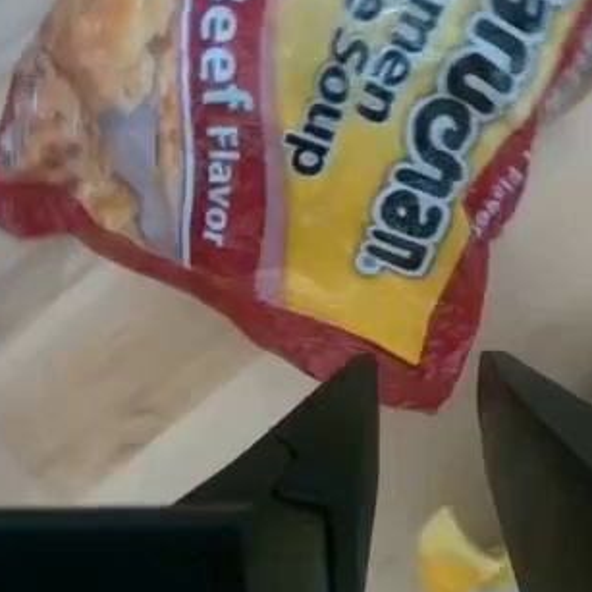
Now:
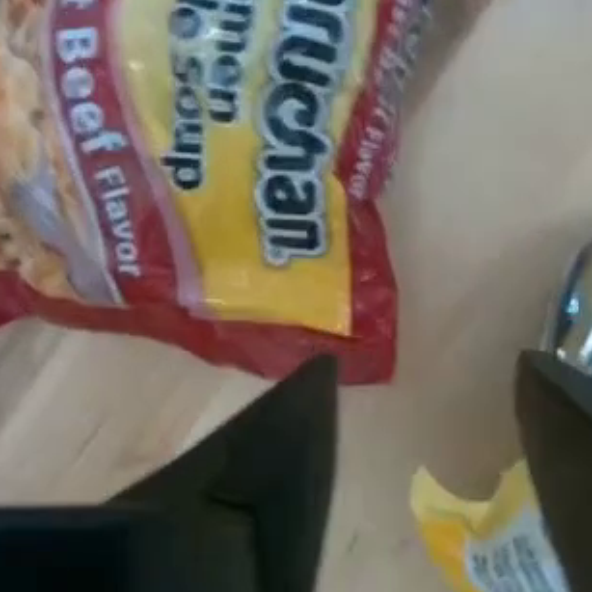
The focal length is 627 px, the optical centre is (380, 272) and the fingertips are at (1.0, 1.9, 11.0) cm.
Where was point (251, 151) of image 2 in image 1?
[387, 158]
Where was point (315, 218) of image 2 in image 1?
[427, 244]
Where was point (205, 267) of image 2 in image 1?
[291, 255]
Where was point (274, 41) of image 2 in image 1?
[454, 52]
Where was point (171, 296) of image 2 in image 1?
[247, 276]
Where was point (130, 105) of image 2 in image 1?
[270, 67]
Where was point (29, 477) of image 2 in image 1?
[27, 396]
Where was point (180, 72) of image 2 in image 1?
[340, 52]
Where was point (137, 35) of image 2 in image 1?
out of view
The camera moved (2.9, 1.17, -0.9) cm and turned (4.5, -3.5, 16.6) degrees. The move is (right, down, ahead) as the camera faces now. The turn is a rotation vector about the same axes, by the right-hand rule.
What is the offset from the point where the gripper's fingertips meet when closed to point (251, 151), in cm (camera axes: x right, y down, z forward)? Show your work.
Match in image 1: (387, 158)
Lens distortion: small
Without the rotation = (387, 158) rotated by (-4.5, 3.5, -16.6) degrees = (399, 205)
Parallax in x = 399 - 251 = 148 px
Pixels from centre = 399 - 380 = 19 px
Depth = (focal length × move right - pixels from centre × move ahead) / parallax = (627 × 2.9 - 19 × (-0.9)) / 148 = (1818.3 - (-17.1)) / 148 = 1835.4 / 148 = 12.4 cm
Right of the camera = (x - centre x) × depth / focal length = (251 - 380) × 12.4 / 627 = -2.6 cm
Down from the camera = (y - centre y) × depth / focal length = (151 - 272) × 12.4 / 627 = -2.4 cm
From the fingertips = (right, down, depth) - fingertips = (-2.6, -2.4, 12.4) - (1.0, 1.9, 11.0) = (-3.6, -4.3, 1.4) cm
If I closed now, would that point be between the fingertips? no
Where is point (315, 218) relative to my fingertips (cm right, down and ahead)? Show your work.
Match in image 1: (427, 244)
Lens distortion: small
Without the rotation = (427, 244) rotated by (-4.5, 3.5, -16.6) degrees = (462, 275)
Parallax in x = 462 - 315 = 147 px
Pixels from centre = 462 - 380 = 82 px
Depth = (focal length × move right - pixels from centre × move ahead) / parallax = (627 × 2.9 - 82 × (-0.9)) / 147 = (1818.3 - (-73.8)) / 147 = 1892.1 / 147 = 12.9 cm
Right of the camera = (x - centre x) × depth / focal length = (315 - 380) × 12.9 / 627 = -1.3 cm
Down from the camera = (y - centre y) × depth / focal length = (218 - 272) × 12.9 / 627 = -1.1 cm
From the fingertips = (right, down, depth) - fingertips = (-1.3, -1.1, 12.9) - (1.0, 1.9, 11.0) = (-2.3, -3.0, 1.9) cm
If I closed now, would that point be between the fingertips? no
